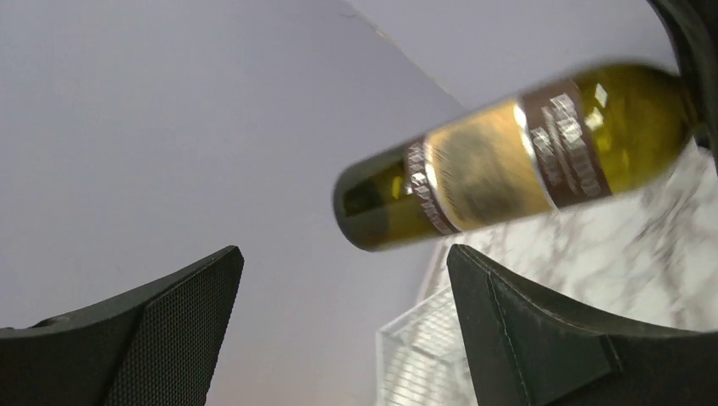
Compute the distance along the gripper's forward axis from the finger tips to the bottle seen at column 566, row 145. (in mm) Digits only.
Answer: 50
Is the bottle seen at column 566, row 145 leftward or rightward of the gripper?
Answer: right
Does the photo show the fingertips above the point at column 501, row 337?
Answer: yes
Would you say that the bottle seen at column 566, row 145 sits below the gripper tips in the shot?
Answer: no
